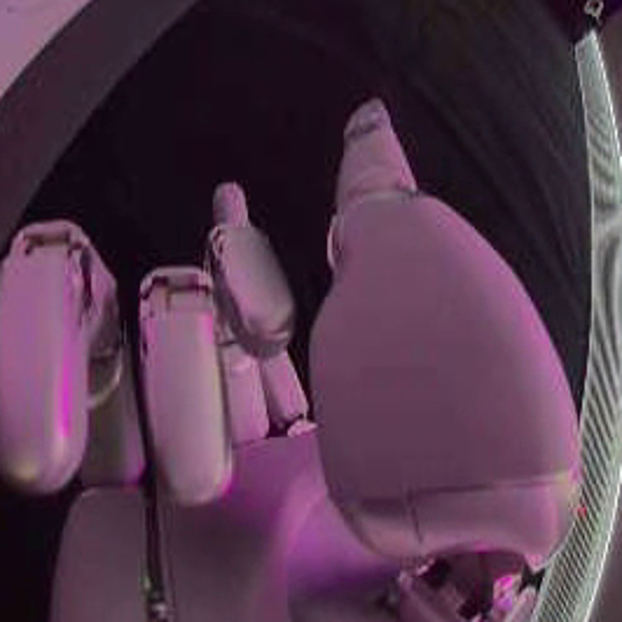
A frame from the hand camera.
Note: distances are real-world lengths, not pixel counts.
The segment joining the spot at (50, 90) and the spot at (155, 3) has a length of 11.8cm.
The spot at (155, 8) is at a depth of 21.0cm.
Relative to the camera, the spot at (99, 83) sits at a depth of 20.8cm.
